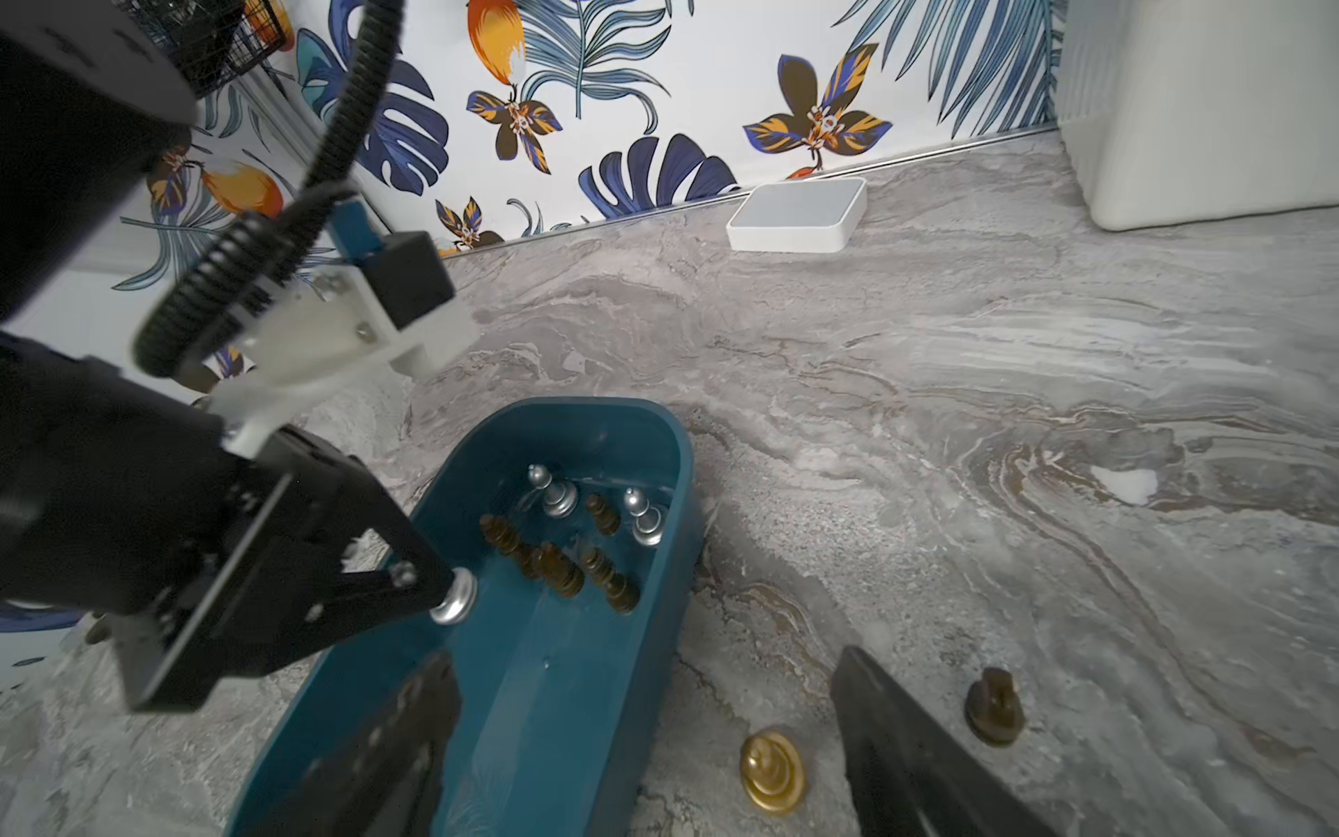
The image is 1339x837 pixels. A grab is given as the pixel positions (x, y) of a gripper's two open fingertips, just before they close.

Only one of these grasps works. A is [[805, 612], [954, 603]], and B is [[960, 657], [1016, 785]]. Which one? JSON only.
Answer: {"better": "B", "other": "misses"}

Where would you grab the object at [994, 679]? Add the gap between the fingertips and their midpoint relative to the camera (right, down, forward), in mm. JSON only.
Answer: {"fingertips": [[934, 674], [1055, 763]], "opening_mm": 39, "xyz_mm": [125, 104, 170]}

